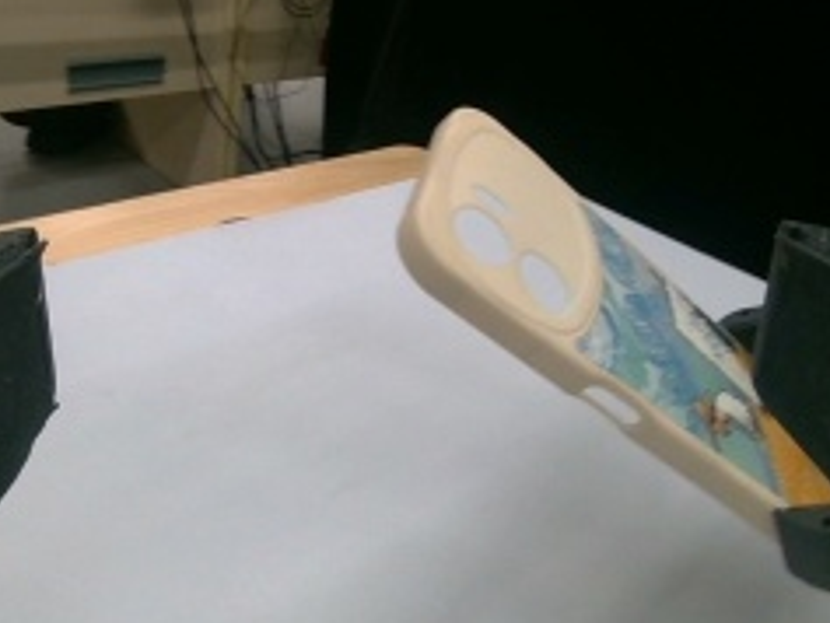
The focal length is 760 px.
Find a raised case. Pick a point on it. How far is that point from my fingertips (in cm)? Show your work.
Where the fingertips would meet: at (389, 259), depth ≈ 11.4 cm
Raised case: at (579, 316), depth ≈ 20.1 cm
Forward = object depth - fingertip depth = 20.1 - 11.4 = 8.7 cm
Right of the fingertips ≈ 5.8 cm
Down from the fingertips ≈ 2.1 cm
Straight-line distance = sqrt(forward^2 + right^2 + down^2) = sqrt(8.7^2 + 5.8^2 + 2.1^2) = 10.7 cm
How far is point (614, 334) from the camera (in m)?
0.205
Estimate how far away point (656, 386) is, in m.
0.201
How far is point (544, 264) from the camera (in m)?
0.210
